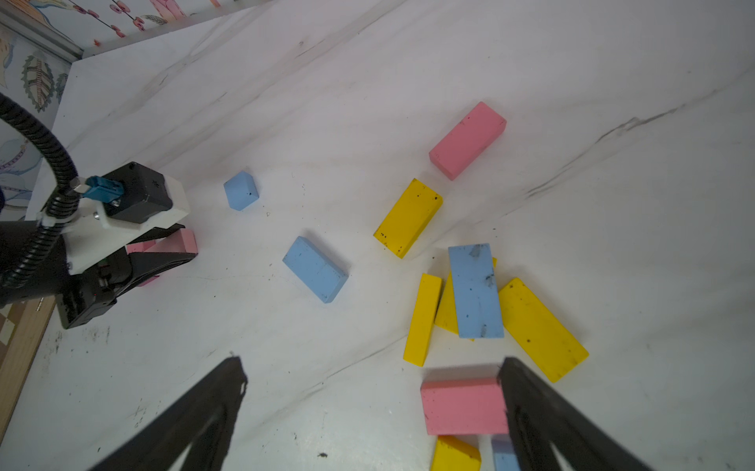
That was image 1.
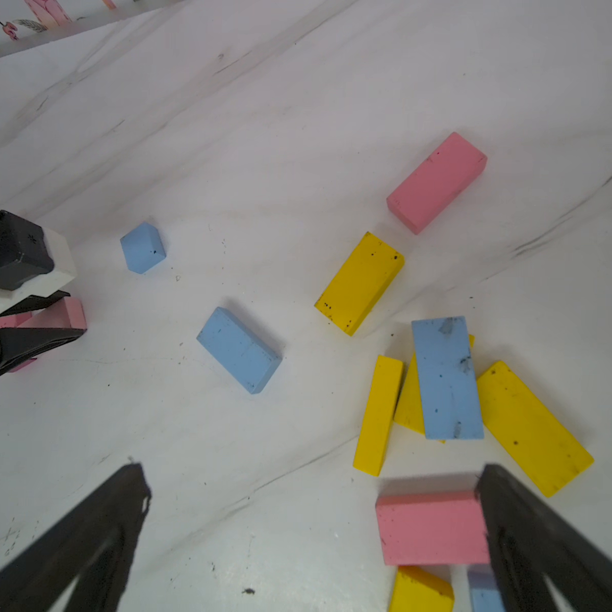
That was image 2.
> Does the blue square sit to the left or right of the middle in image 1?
left
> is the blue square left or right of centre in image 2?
left
